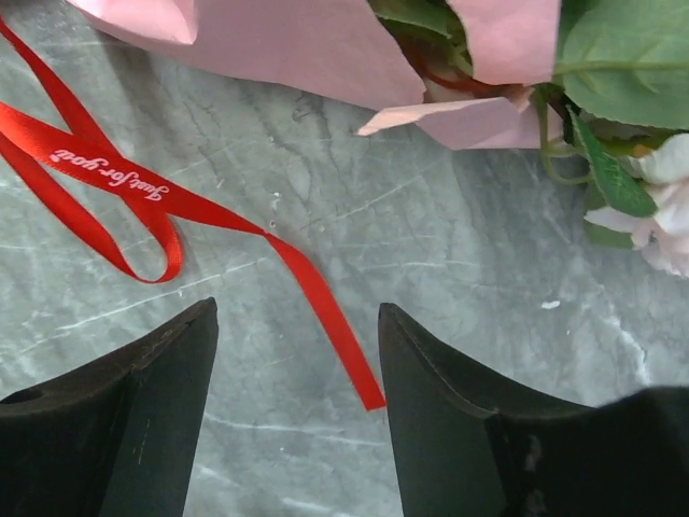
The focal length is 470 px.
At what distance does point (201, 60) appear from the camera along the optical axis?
0.109 m

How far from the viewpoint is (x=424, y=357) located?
98 millimetres

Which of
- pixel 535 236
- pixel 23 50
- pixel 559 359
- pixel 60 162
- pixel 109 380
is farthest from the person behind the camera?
pixel 559 359

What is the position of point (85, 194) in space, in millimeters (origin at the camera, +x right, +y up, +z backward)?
(-95, 24, -164)

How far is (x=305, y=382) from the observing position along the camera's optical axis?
0.206 metres

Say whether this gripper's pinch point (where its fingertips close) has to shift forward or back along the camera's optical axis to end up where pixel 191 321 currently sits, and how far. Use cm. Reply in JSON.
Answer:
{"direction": "back", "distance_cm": 2.7}

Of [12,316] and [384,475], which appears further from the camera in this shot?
[384,475]

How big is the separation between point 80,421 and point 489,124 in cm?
10.4

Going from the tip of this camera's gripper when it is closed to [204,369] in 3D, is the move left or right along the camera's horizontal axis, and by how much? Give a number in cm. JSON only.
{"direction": "left", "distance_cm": 2.4}

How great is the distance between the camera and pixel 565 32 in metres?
0.103

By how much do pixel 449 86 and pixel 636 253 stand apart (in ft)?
0.474

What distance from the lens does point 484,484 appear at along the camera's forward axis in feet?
0.195

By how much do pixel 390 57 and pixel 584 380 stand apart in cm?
19.1

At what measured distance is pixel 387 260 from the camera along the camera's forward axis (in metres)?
0.190

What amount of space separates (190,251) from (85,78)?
0.070 meters

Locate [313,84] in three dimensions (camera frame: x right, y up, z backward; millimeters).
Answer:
(-8, 42, -114)

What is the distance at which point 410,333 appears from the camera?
0.378 ft

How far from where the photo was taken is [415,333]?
0.380 ft

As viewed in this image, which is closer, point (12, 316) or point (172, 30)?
point (172, 30)

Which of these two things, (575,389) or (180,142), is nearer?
(180,142)

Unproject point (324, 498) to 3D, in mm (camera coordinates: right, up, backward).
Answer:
(-10, -119, -231)

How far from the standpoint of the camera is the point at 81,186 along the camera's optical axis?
0.164 m

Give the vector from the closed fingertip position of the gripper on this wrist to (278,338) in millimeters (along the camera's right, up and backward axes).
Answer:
(-12, -16, -48)

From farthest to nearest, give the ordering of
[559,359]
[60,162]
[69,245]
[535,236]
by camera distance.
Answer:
[559,359], [535,236], [69,245], [60,162]

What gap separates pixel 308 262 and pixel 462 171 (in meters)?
0.069

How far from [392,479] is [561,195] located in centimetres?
15.4

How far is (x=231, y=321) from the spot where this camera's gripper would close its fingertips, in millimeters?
52
